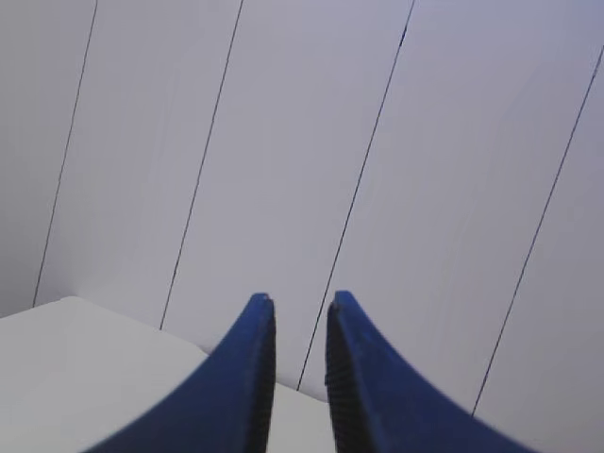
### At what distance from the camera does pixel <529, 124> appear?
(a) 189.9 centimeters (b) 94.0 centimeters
(b)

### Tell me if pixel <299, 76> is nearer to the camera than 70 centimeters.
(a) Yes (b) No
(b)

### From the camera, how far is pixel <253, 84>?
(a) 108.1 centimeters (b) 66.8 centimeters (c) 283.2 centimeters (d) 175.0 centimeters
(a)

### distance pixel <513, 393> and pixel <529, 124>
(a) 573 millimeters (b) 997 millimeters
(a)

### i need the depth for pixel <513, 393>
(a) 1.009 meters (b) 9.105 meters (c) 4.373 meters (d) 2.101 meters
(a)

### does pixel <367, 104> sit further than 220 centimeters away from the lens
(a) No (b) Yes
(a)

